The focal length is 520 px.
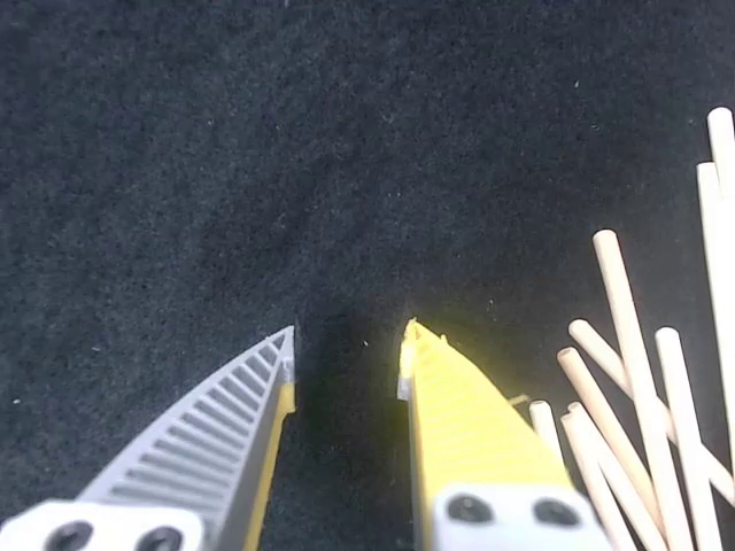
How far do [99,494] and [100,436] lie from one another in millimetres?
64

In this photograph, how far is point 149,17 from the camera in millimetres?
135

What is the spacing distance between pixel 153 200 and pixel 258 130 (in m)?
0.03

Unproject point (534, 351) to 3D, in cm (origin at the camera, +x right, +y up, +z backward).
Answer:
(4.9, -2.3, -14.4)

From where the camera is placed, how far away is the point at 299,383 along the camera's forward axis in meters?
0.14

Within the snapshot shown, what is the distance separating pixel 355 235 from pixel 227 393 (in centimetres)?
5.6

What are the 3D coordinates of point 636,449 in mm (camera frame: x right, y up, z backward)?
(78, -50, -144)

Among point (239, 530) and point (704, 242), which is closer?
point (239, 530)

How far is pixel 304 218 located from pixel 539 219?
64mm

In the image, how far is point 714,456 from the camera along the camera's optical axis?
14.7 cm

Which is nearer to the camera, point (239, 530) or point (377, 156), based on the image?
point (239, 530)

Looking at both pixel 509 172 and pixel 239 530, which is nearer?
pixel 239 530

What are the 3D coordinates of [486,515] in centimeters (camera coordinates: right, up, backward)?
(1.9, -3.5, -7.5)

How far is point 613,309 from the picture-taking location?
14.6 cm

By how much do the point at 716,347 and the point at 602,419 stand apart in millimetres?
40

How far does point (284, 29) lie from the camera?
13.9 cm

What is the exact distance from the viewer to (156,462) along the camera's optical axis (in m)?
0.08

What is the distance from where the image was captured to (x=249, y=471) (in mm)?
87

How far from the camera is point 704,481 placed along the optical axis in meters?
0.14

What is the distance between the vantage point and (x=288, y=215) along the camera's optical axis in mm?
138

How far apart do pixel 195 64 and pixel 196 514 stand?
0.11 meters
